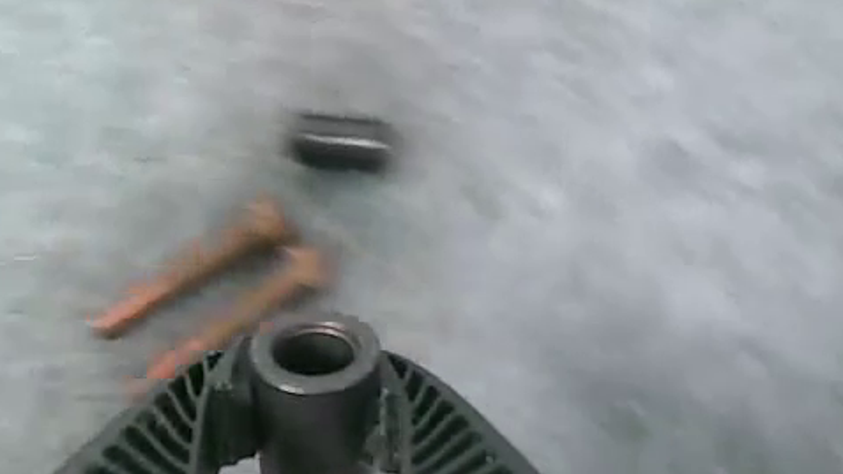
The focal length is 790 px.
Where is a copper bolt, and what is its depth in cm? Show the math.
Pixel: (264, 227)
Edge pixels: (100, 314), (283, 213)
Span in the image = sqrt((283 - 100)^2 + (314 - 213)^2) = 209 px
True span ≈ 6.9 cm
Depth = focal length * true span / span in the image = 790 * 6.9 / 209 = 26.1 cm
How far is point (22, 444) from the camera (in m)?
0.253
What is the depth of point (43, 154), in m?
0.300
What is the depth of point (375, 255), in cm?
26.7
